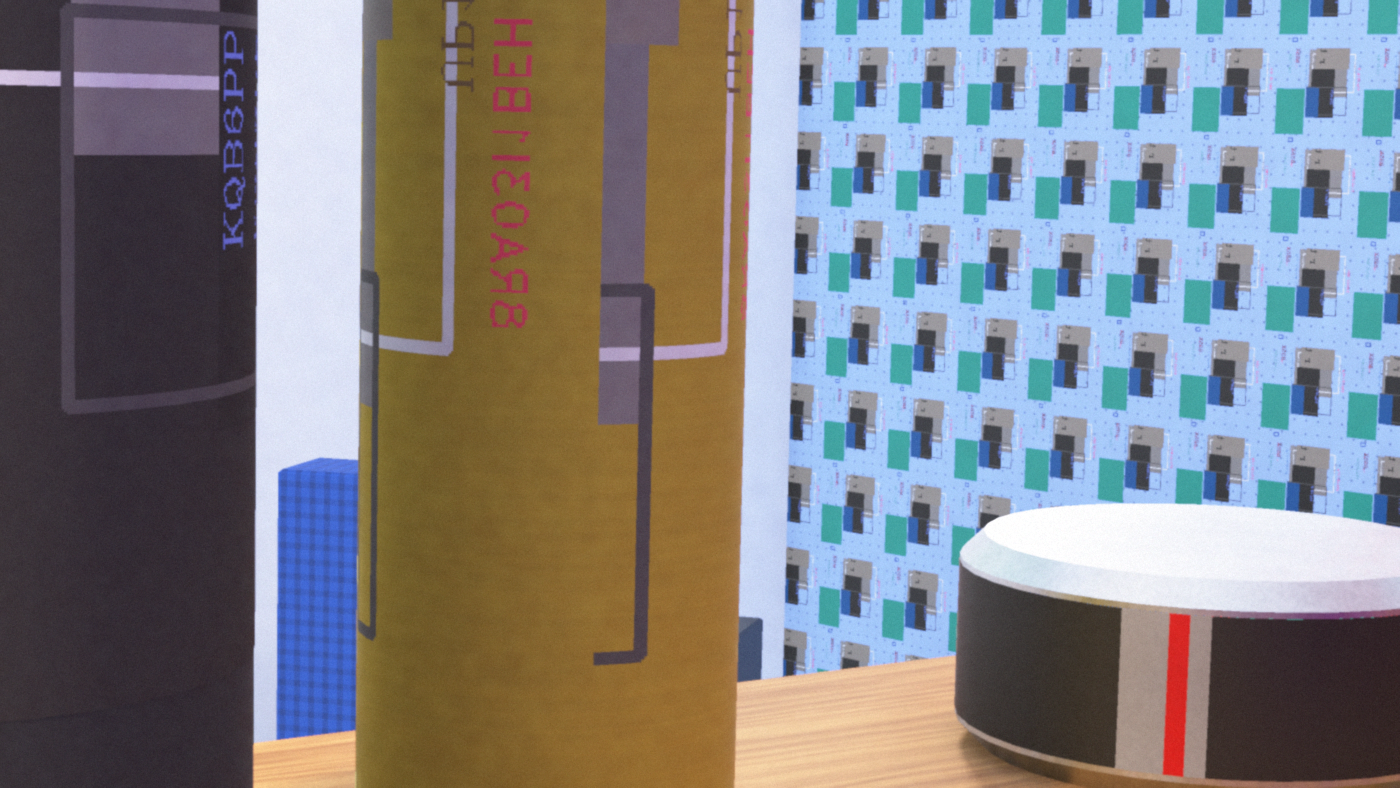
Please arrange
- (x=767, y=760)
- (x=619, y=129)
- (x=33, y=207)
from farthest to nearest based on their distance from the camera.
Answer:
1. (x=767, y=760)
2. (x=619, y=129)
3. (x=33, y=207)

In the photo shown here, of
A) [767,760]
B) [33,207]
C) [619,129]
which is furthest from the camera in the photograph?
[767,760]

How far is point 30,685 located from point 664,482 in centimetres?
9.8

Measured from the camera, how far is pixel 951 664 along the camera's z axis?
499mm

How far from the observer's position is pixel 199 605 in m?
0.287

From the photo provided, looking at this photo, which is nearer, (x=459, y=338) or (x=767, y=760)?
(x=459, y=338)

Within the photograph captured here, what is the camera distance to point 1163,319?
4378 millimetres

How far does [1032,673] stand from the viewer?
411mm

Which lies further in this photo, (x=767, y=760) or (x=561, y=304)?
(x=767, y=760)

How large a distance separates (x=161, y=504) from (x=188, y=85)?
1.76 inches

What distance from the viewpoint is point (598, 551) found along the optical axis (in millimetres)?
339

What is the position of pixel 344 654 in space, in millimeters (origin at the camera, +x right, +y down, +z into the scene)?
(-427, 313, 3148)

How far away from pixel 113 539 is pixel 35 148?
0.042 meters

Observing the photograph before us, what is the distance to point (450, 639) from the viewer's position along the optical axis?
0.342 m

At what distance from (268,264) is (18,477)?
387.9cm

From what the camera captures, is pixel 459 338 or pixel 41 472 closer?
pixel 41 472

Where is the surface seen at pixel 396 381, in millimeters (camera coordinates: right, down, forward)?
(-40, -2, 344)

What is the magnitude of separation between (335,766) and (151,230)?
15.6 cm

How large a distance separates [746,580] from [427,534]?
461.8cm

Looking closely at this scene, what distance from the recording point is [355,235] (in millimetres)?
4209

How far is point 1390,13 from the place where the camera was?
4048 mm

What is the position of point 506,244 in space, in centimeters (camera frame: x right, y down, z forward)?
(-2.5, -1.9, 33.4)

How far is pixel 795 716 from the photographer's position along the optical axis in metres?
0.453
